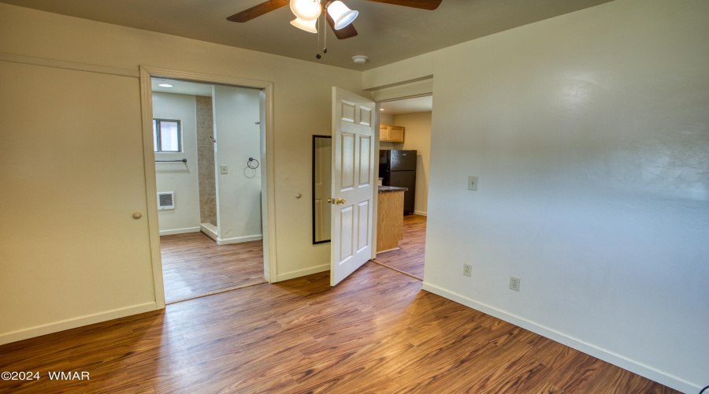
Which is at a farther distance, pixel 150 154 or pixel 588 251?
pixel 150 154

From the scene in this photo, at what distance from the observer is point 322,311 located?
2.71 meters

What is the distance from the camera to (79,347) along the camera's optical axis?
2.17 m

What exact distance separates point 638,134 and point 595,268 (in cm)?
89

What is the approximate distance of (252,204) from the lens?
4906 mm

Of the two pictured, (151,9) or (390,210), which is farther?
(390,210)

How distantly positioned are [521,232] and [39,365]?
3.41 m

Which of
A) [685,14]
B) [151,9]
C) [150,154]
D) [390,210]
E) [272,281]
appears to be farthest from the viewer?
[390,210]

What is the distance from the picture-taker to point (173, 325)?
246 centimetres

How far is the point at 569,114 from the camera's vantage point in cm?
215

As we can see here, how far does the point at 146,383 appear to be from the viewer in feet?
6.04

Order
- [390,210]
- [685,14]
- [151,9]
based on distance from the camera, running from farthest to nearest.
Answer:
[390,210]
[151,9]
[685,14]

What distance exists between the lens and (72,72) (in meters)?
2.25

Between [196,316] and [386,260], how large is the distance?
7.40 ft

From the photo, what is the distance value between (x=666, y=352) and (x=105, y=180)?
397 centimetres

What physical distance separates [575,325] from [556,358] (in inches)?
11.4

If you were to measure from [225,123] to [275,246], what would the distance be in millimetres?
2294

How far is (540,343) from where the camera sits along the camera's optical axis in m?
2.30

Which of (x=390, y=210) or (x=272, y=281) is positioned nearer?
(x=272, y=281)

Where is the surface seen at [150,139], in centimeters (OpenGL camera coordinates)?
(-165, 46, -255)

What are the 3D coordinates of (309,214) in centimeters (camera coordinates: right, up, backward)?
(-49, -20, -349)

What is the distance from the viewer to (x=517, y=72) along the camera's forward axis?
7.82 ft

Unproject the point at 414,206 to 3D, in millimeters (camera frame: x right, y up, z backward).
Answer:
(1425, -214, -7457)
